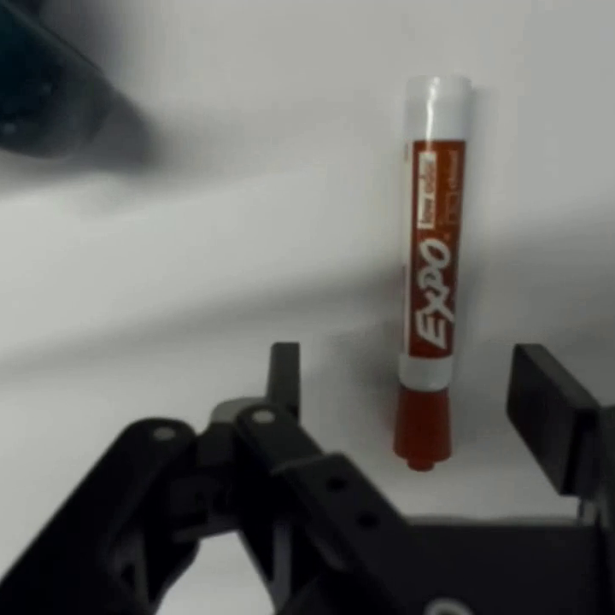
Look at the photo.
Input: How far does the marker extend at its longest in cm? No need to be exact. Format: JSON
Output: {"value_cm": 13}
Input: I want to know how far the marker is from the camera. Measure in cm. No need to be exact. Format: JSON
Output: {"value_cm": 19}
